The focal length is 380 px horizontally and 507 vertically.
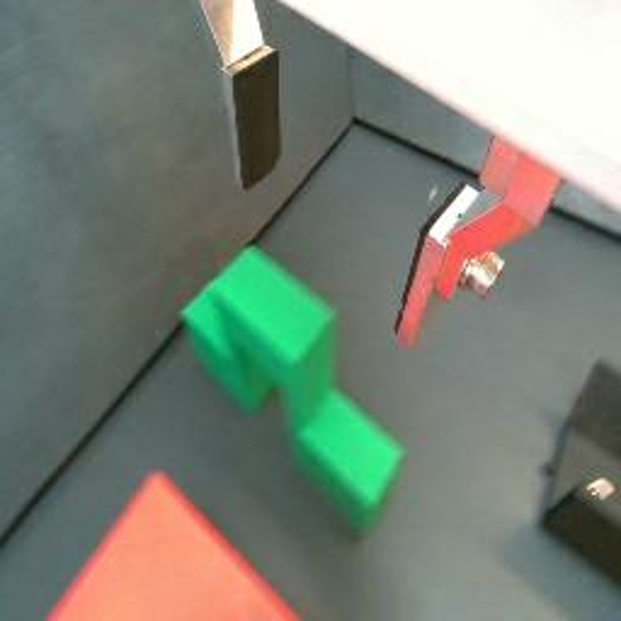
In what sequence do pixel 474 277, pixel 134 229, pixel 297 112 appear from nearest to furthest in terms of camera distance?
pixel 474 277 < pixel 134 229 < pixel 297 112

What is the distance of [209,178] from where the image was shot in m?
0.333

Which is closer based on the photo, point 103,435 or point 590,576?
point 590,576

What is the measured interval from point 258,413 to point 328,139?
0.824 feet

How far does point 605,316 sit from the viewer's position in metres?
0.307

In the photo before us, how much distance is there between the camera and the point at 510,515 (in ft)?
0.779

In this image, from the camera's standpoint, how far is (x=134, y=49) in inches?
11.84

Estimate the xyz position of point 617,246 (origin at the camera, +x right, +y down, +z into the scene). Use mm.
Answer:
(287, -46, 344)

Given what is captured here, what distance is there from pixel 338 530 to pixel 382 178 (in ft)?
0.900

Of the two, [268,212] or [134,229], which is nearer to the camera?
[134,229]

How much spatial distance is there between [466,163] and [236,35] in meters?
0.317

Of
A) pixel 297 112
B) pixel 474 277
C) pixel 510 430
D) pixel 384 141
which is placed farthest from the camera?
pixel 384 141

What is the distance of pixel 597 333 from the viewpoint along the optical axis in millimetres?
299

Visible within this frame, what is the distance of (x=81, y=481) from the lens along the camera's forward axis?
260 mm

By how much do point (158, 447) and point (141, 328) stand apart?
7.0 cm

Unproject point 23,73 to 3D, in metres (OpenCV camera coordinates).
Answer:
(-0.190, -0.122, 0.256)

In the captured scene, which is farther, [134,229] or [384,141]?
[384,141]

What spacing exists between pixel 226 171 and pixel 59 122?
0.129 metres

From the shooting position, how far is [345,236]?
0.364 meters

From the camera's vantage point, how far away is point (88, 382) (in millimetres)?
268

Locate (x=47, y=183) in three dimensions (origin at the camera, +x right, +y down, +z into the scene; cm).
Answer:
(-17.7, -6.8, 26.0)

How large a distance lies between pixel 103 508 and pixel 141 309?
10.9 centimetres

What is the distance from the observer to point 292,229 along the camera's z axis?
372mm
